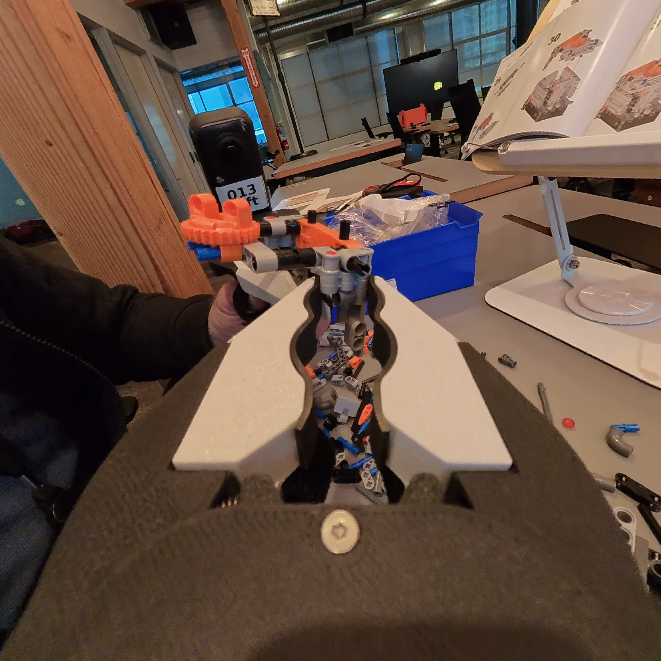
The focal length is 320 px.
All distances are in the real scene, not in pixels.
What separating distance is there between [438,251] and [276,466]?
0.390 m

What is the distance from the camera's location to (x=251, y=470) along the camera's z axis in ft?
0.216

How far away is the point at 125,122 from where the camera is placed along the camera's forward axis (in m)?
0.672

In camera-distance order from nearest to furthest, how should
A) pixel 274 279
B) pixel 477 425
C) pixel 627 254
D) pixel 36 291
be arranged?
pixel 477 425 → pixel 274 279 → pixel 36 291 → pixel 627 254

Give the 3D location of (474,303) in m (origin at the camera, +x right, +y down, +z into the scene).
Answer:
(0.189, -0.037, 0.411)

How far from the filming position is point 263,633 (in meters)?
0.043

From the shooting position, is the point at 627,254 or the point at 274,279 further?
the point at 627,254

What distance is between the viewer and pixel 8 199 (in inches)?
107.82

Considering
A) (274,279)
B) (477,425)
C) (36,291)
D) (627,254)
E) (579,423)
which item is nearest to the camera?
(477,425)

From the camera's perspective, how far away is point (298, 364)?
88 millimetres

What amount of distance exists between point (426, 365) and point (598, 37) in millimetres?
364

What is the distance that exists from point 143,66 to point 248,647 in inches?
232.87

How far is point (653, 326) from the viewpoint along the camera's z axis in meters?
0.293

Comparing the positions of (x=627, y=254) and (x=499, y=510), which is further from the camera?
(x=627, y=254)

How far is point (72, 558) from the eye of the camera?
0.054 metres

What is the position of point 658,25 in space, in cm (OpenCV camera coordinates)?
(25.8, -24.0, 22.6)

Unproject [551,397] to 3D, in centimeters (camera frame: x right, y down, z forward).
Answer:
(18.8, 5.5, 26.9)

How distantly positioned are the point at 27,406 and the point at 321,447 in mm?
255

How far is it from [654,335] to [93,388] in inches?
20.81

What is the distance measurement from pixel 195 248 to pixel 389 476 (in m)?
0.210

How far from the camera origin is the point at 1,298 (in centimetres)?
32.6

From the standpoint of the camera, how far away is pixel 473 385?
0.262 ft
